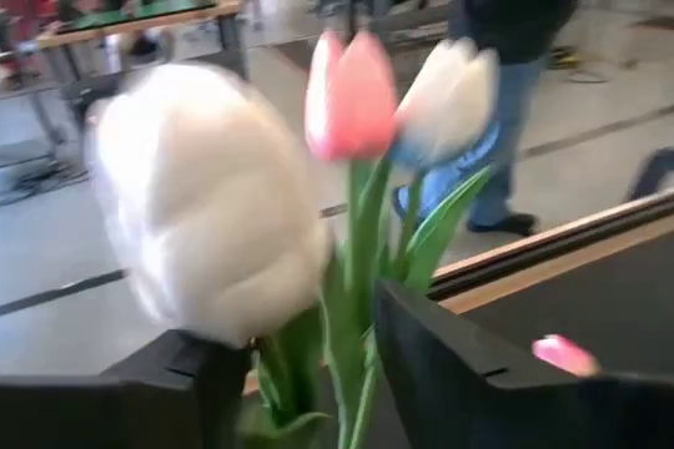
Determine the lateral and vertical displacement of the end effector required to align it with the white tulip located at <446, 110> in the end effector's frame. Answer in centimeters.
right 4.9 cm / up 4.6 cm
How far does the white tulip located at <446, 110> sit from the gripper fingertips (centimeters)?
8.6 cm
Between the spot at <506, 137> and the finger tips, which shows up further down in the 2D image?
the finger tips
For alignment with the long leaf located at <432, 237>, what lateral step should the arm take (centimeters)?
right 5.6 cm
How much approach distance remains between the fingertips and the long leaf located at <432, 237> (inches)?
2.7 in
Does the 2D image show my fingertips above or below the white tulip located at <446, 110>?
below
